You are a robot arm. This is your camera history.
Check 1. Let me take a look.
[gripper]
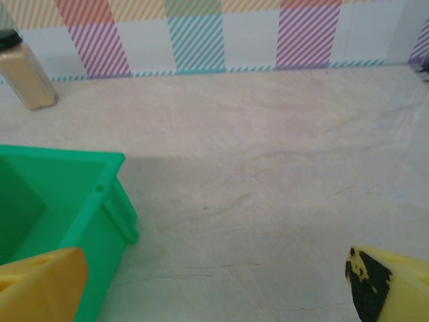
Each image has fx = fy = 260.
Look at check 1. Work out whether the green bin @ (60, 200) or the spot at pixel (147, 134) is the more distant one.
The spot at pixel (147, 134).
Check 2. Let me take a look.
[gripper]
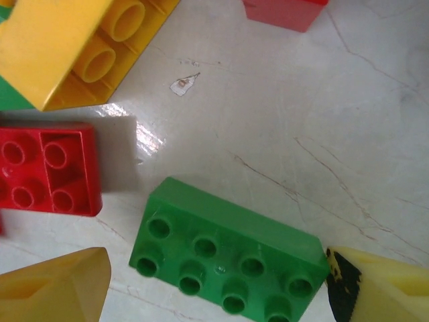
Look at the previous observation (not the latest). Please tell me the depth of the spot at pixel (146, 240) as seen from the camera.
~9.3 inches.
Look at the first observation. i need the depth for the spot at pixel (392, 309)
~2.8 inches.
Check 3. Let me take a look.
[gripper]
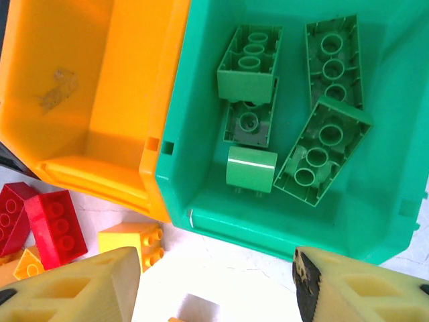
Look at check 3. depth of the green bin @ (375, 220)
~5.0 inches.
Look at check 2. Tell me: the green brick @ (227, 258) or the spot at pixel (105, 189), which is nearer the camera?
The green brick @ (227, 258).
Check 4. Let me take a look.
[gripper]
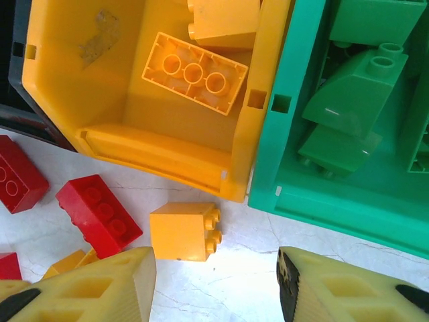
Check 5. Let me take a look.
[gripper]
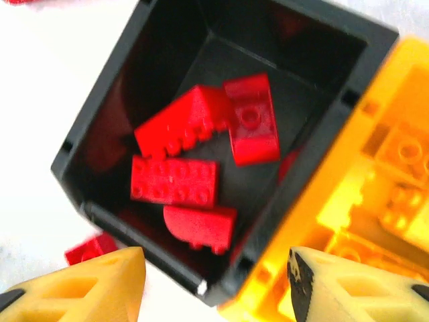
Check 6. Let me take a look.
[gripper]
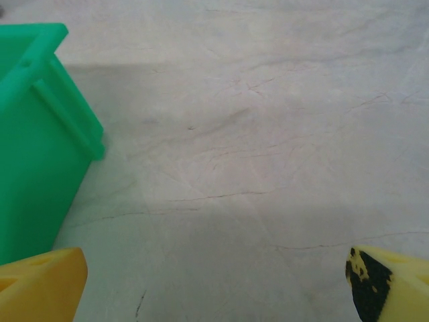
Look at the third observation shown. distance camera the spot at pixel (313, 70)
~6.8 inches.
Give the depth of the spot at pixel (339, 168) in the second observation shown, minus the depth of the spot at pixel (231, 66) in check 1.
-14.5 inches.
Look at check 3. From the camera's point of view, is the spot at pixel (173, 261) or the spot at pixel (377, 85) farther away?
The spot at pixel (173, 261).
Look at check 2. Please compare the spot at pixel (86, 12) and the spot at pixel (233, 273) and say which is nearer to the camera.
The spot at pixel (86, 12).
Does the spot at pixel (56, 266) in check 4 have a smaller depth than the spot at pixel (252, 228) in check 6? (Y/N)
N.
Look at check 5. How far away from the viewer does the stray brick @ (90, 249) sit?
~8.0 inches.
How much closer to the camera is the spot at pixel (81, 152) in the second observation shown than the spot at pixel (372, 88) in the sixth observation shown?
4.2 inches.
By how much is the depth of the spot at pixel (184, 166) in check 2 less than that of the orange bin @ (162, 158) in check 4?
2.1 inches.
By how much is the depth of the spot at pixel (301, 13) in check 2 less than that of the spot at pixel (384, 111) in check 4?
3.7 inches.
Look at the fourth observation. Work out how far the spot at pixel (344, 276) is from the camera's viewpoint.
~2.7 inches.
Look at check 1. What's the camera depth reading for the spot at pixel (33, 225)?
~10.0 inches.
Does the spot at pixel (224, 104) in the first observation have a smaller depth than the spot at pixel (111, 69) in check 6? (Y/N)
N.
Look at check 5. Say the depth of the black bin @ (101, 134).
~6.0 inches.
